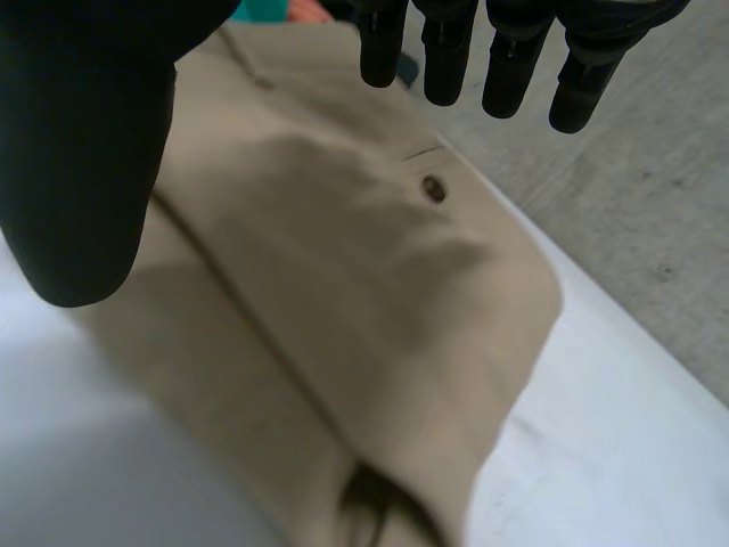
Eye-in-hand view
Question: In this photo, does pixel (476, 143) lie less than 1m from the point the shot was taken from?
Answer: Yes.

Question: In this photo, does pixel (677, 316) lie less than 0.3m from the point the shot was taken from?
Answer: No.

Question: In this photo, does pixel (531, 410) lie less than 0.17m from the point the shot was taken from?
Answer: No.

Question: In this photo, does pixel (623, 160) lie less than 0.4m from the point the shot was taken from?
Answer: No.

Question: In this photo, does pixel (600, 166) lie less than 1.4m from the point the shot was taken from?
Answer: Yes.

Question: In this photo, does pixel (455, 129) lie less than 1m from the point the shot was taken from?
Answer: Yes.

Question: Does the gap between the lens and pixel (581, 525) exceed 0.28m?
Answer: No.

